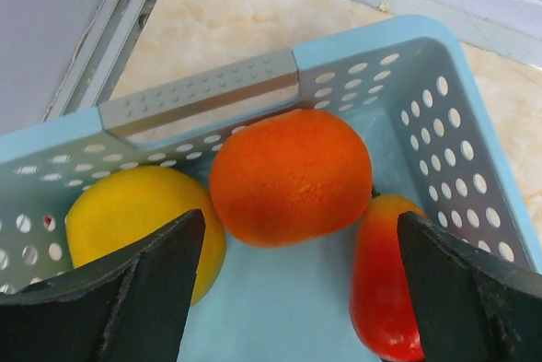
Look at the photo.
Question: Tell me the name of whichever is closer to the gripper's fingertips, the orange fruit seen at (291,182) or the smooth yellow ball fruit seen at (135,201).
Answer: the orange fruit

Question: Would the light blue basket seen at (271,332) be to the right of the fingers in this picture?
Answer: no

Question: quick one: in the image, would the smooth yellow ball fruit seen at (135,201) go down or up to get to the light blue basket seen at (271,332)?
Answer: down

